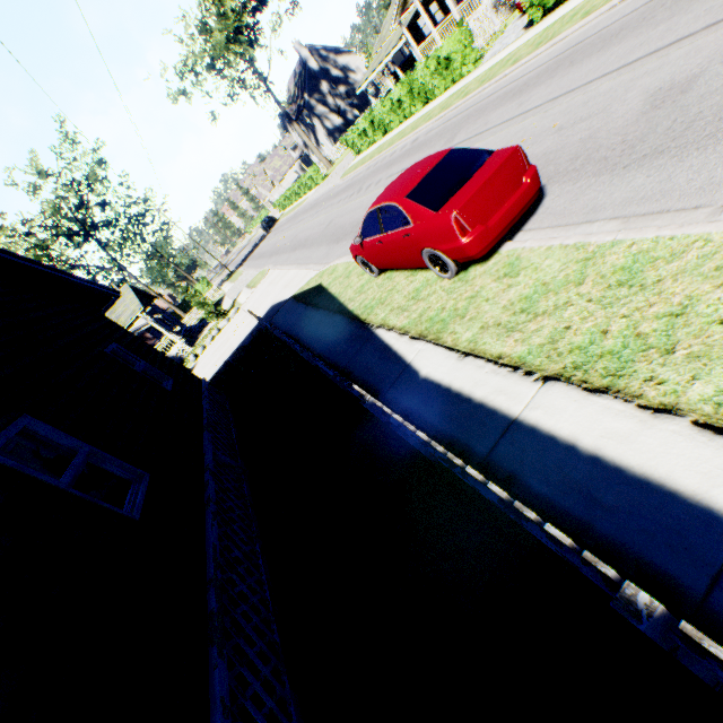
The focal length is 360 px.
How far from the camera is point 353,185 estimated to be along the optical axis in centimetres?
2239

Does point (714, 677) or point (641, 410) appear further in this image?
point (641, 410)

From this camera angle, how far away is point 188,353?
28422 mm

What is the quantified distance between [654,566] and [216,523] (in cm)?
471

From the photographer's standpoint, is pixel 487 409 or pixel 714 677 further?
pixel 487 409

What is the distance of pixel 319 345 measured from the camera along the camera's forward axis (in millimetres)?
9016

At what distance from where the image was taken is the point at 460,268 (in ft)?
19.7

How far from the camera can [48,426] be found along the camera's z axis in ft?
14.3

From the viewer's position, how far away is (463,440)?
4.01 meters

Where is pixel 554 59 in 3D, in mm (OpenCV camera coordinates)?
(5495, -8621, 10312)

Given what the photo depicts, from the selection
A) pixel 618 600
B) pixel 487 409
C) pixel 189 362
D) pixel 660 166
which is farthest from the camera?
pixel 189 362

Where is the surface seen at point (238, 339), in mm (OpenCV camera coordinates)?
(-5897, -1060, 17391)

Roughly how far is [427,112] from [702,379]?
2123 centimetres

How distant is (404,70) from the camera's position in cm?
3762

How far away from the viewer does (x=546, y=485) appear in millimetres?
3088

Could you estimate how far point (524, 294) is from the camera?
4.79 meters

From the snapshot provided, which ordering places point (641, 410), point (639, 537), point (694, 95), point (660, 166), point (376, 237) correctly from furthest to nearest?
point (376, 237), point (694, 95), point (660, 166), point (641, 410), point (639, 537)

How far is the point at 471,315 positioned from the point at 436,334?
0.61 metres

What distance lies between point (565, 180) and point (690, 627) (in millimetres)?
6579

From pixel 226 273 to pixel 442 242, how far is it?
62.0m

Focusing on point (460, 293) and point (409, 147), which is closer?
point (460, 293)

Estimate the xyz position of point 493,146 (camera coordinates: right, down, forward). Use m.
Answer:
(3.41, -5.58, 9.38)

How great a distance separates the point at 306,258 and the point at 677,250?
16.1 m
